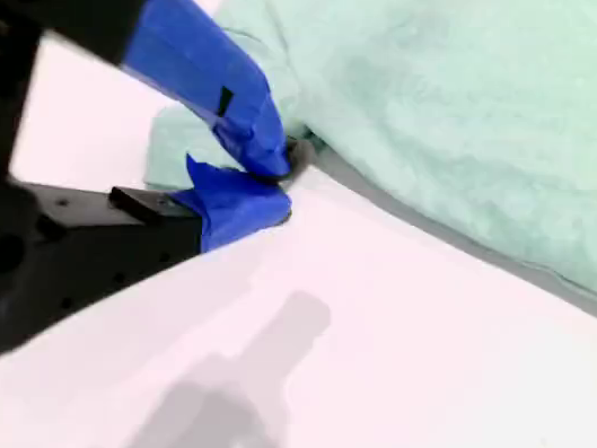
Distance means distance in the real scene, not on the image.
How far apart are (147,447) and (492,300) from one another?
4.89 inches

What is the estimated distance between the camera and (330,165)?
8.19 inches

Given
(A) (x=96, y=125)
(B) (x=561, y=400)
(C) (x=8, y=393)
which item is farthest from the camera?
(A) (x=96, y=125)

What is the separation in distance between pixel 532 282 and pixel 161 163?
167 mm

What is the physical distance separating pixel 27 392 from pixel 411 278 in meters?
0.151

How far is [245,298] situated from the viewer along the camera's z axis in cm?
18.5

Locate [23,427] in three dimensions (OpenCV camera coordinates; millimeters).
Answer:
(-98, 80, 187)

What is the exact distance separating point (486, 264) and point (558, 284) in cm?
2.2

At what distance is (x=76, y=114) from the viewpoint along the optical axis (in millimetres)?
291

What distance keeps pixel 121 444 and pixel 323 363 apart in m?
0.074

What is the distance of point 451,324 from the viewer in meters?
0.153

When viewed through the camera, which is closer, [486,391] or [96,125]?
[486,391]

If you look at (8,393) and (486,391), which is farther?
(8,393)

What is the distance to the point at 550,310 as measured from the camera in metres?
0.145

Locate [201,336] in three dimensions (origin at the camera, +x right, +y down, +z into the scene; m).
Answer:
(-0.035, 0.045, 0.182)

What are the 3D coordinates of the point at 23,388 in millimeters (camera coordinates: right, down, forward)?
(-103, 69, 196)

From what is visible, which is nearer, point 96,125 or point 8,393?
point 8,393

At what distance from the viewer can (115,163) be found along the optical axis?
255mm

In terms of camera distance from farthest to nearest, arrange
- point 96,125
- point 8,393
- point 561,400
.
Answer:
point 96,125, point 8,393, point 561,400

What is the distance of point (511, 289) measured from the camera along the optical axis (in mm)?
152

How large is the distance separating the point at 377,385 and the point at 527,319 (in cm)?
5.1

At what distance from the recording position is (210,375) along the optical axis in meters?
0.172

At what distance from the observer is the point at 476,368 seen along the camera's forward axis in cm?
14.4
